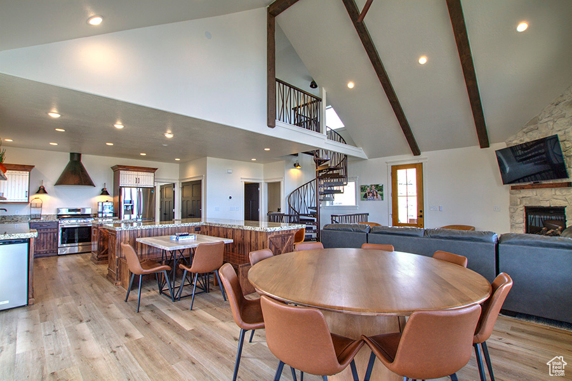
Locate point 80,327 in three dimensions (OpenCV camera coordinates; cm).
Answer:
(-210, 140, 267)

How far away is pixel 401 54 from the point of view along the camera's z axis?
491 centimetres

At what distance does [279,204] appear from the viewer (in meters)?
9.84

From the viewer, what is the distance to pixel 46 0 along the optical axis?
6.64ft

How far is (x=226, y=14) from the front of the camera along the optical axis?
14.1 feet

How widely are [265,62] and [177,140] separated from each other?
235cm

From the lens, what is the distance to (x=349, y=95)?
6.16 metres

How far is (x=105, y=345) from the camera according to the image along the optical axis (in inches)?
91.9

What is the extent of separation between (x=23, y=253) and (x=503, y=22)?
24.0 feet

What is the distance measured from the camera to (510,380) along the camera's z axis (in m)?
1.84

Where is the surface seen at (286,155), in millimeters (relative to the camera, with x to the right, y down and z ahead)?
(18, -1016, 7543)

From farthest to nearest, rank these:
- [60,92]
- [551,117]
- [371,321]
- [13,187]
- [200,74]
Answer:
[13,187]
[551,117]
[200,74]
[60,92]
[371,321]

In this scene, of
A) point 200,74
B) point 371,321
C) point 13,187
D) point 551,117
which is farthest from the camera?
point 13,187

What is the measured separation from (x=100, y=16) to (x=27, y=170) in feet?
18.2

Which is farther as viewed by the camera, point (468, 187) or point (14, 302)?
point (468, 187)

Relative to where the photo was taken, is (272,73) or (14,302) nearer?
(14,302)

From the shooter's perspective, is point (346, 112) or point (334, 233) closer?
point (334, 233)

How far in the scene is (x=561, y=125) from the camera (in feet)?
14.6

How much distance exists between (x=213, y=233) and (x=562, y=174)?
6.06m

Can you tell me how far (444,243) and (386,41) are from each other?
3770 mm

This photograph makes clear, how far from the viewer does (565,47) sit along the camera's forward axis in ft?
13.1

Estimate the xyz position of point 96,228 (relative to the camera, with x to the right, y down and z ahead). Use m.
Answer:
(-4.08, 0.81, 5.62)

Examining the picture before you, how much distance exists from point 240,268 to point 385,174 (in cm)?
536
